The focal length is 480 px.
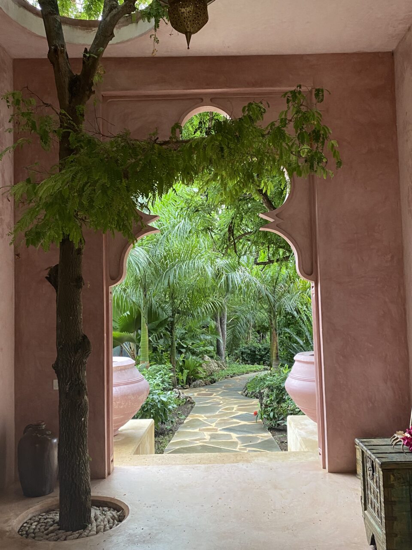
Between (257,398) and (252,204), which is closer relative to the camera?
(252,204)

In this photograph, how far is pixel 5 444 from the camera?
4.23m

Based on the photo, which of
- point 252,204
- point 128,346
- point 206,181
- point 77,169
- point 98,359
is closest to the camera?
point 77,169

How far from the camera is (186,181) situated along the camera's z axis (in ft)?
9.68

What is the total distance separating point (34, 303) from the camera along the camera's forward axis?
14.9 ft

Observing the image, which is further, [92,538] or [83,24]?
[83,24]

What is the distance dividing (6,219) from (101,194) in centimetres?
218

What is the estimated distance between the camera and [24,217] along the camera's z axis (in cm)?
278

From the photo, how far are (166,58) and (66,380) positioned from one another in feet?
10.5

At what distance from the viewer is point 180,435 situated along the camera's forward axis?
7730 millimetres

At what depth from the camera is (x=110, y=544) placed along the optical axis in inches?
121

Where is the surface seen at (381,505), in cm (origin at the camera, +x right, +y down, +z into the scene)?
(104, 136, 282)

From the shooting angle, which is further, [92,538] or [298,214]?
[298,214]

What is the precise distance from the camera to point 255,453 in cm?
495

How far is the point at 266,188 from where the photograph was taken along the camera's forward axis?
4.08 meters

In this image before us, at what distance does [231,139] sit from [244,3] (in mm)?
1751

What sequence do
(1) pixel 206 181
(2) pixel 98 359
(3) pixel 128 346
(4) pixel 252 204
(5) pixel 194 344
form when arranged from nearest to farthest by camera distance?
(1) pixel 206 181
(2) pixel 98 359
(4) pixel 252 204
(3) pixel 128 346
(5) pixel 194 344

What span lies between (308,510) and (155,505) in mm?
1161

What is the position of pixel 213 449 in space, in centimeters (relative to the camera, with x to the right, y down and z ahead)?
(11, 252, 689)

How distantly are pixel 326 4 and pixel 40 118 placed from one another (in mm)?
2544

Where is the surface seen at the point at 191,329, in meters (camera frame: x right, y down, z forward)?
(-0.41, 1.50, 13.15)

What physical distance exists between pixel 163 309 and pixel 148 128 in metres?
6.85

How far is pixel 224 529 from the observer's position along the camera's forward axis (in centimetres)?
327
